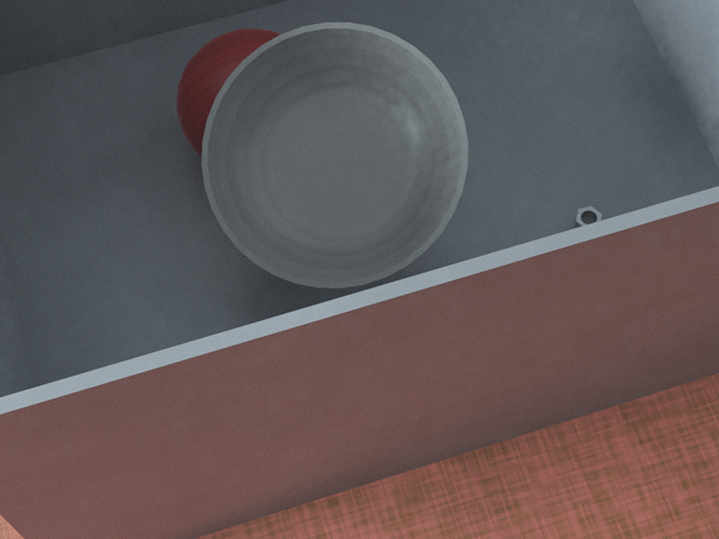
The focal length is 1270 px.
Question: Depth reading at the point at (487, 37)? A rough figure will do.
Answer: ~0.74 m

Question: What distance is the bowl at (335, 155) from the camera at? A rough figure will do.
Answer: ~0.64 m

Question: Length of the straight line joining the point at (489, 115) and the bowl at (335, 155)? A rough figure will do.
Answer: ~0.12 m

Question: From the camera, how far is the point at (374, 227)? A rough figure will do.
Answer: ~0.63 m

